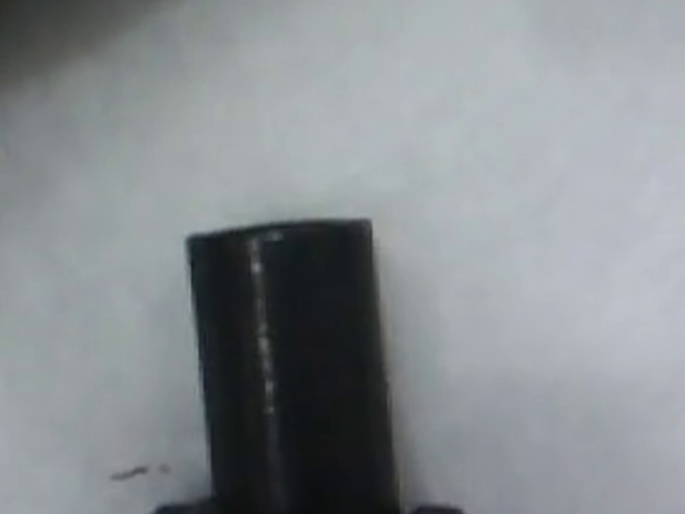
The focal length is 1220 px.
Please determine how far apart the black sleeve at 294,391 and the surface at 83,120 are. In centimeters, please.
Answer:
3.8 cm.
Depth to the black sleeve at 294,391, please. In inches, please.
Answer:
4.3 in.
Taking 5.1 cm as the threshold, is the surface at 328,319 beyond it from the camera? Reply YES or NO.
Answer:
YES.
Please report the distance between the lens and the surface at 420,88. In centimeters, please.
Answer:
12.8 cm.
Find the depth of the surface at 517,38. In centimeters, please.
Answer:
12.8 cm.
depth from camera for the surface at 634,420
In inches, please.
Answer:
5.1 in.
